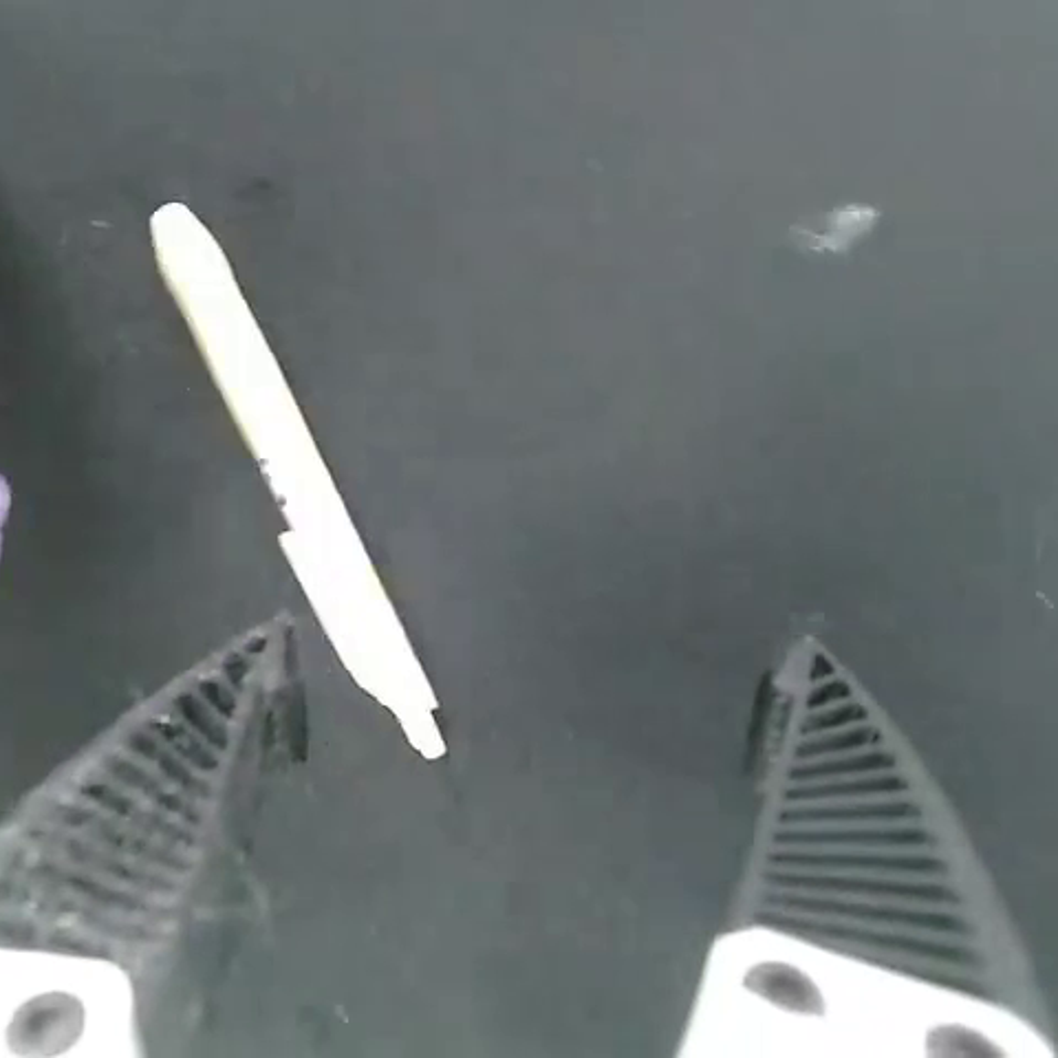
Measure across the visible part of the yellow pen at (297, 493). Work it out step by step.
True size ≈ 14.9 cm
Edge pixels: (163, 208), (421, 754)
Size in the image = √((421 − 163)² + (754 − 208)²) = 604 px
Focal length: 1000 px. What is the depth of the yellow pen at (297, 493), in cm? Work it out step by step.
Depth = focal length × true size ÷ size in the image = 1000 × 14.9 ÷ 604 = 24.7 cm
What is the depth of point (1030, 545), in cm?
26.3
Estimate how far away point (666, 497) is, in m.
0.256
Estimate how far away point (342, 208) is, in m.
0.265
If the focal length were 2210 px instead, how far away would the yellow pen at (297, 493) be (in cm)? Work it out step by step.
Depth = focal length × true size ÷ size in the image = 2210 × 14.9 ÷ 604 = 54.5 cm
